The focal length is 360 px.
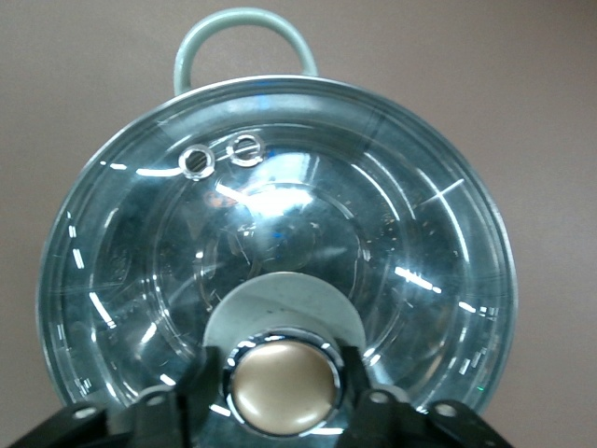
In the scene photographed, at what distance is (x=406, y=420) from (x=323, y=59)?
10.52 inches

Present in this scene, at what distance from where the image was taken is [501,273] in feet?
0.611

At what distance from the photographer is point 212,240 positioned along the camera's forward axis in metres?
0.218

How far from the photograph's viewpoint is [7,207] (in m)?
0.297

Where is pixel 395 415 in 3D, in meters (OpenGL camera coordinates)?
(0.028, -0.056, -0.107)

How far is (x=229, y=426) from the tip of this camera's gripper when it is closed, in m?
0.062

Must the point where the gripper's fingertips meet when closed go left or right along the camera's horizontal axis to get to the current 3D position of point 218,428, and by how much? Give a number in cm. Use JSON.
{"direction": "left", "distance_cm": 3.5}

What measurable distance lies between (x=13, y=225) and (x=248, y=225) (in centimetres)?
22.4

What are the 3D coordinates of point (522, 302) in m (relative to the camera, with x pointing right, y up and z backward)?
(0.209, -0.071, -0.339)

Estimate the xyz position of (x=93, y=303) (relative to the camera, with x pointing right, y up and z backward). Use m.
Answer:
(-0.112, -0.041, -0.194)

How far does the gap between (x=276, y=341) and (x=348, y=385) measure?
3.0cm

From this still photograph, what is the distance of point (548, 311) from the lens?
13.48 inches

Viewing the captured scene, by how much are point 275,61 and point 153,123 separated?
6.29 inches

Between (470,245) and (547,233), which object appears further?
(547,233)

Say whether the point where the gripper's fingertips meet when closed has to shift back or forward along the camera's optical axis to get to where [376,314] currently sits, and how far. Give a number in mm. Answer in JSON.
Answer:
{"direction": "forward", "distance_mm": 61}

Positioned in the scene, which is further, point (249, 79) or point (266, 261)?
point (266, 261)

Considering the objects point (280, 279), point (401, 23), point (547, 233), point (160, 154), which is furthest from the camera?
point (547, 233)

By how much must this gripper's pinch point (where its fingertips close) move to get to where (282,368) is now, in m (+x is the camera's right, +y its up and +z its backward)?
(0.003, 0.011, 0.034)

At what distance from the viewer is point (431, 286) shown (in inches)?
8.28

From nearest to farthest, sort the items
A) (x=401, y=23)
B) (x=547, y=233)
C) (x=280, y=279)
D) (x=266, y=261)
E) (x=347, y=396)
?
(x=347, y=396) → (x=280, y=279) → (x=266, y=261) → (x=401, y=23) → (x=547, y=233)

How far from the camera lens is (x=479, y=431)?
0.096 metres

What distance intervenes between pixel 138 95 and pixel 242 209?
0.153 metres

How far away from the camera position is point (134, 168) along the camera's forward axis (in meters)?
0.176

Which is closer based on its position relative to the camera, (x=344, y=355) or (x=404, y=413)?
(x=404, y=413)

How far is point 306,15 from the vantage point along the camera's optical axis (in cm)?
28.5

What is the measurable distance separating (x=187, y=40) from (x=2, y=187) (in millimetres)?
235

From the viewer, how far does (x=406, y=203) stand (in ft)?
0.671
